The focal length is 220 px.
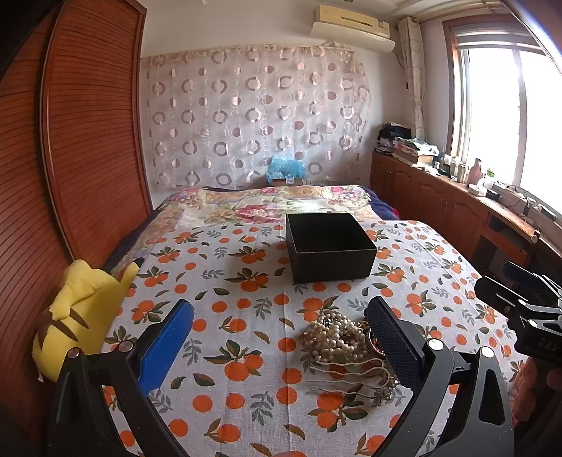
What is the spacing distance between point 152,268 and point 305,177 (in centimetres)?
197.2

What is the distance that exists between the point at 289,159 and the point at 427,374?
87.48 inches

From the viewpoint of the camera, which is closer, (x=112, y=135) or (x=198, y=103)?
(x=112, y=135)

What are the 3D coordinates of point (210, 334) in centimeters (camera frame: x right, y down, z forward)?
(-8.7, 11.9, 24.0)

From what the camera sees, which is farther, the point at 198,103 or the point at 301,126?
the point at 301,126

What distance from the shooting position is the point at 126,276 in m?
0.556

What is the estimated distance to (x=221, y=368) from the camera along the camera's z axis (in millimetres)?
203

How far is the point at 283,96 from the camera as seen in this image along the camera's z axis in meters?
1.742

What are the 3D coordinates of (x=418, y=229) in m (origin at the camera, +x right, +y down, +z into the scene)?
(0.357, -0.027, 0.480)

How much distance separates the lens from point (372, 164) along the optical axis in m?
2.136

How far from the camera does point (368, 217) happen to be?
46.96 inches

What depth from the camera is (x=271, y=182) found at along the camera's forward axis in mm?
1983

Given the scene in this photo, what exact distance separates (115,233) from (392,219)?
1517 millimetres

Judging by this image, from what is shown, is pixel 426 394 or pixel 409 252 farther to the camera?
pixel 409 252

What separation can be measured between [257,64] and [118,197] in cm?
169.8

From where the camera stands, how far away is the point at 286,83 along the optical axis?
167.6 cm

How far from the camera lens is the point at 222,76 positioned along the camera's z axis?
1.550 metres
